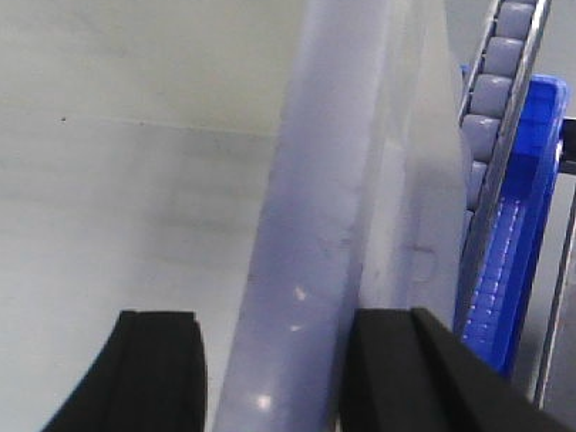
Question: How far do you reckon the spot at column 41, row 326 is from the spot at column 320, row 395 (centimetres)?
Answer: 28.9 centimetres

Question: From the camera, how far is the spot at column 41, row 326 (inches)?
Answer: 13.9 inches

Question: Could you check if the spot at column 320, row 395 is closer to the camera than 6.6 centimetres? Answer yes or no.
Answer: No

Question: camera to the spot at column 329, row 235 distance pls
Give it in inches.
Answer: 4.2 inches

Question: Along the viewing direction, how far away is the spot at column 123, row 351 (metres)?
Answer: 0.098 metres

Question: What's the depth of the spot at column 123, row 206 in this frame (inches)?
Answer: 14.4 inches

